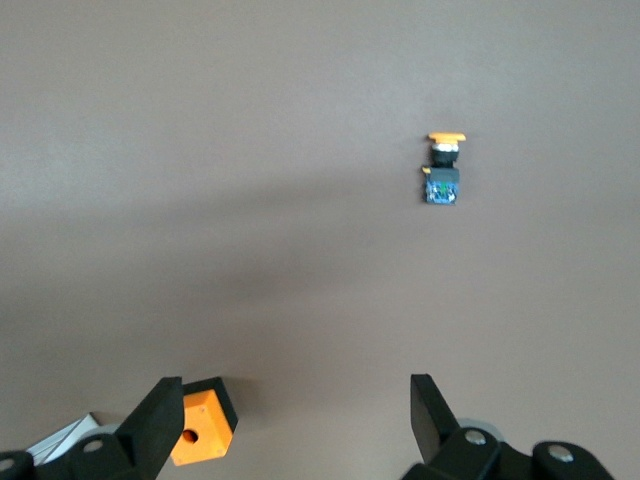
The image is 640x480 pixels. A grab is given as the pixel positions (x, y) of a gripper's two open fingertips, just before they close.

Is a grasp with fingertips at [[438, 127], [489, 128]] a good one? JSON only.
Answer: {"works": false, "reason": "slips"}

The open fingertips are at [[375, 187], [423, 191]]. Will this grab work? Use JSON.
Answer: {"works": false, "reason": "finger_hits_object"}

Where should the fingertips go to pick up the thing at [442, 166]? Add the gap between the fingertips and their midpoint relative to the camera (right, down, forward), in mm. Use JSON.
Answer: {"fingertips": [[413, 166], [463, 169]], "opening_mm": 57, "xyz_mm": [134, -84, 445]}

